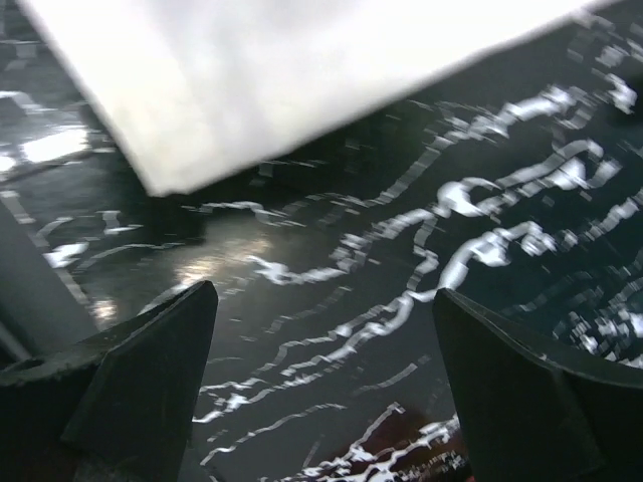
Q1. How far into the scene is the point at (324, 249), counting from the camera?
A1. 0.19 metres, roughly.

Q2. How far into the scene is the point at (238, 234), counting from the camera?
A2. 0.17 metres, roughly.

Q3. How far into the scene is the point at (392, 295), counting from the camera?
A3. 0.22 metres, roughly.

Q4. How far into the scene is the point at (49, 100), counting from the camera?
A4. 0.13 metres, roughly.

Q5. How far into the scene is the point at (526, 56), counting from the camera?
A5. 0.18 metres, roughly.

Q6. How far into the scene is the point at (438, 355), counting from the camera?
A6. 0.25 metres, roughly.

